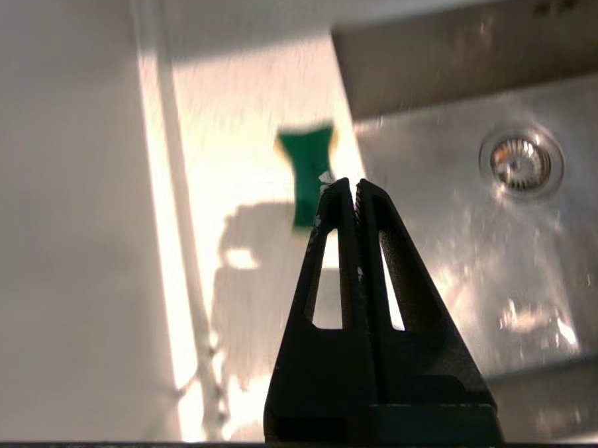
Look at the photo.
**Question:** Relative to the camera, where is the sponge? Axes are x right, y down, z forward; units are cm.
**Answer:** [-1.1, -6.2, 38.0]

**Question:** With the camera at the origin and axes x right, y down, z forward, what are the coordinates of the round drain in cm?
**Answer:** [28.7, -7.7, 61.0]

